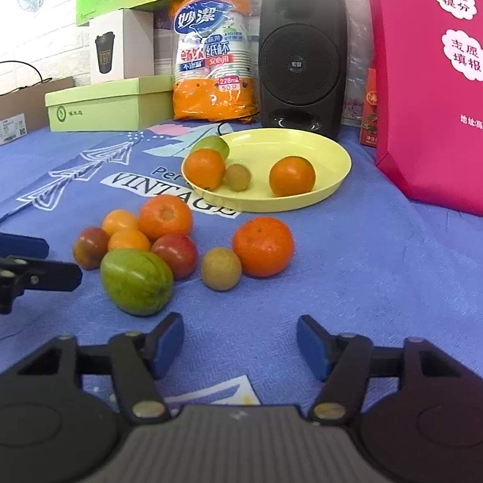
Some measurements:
Suppose the small brown fruit near x=221, y=268 and the big green fruit near x=136, y=279 trade spots. Would the small brown fruit near x=221, y=268 then be the one farther left in the image?
Answer:
yes
Would a block dropped immediately to the image-left of the small brown fruit near x=221, y=268 crowd the space between the small brown fruit near x=221, y=268 and the big green fruit near x=136, y=279?
Answer:
yes
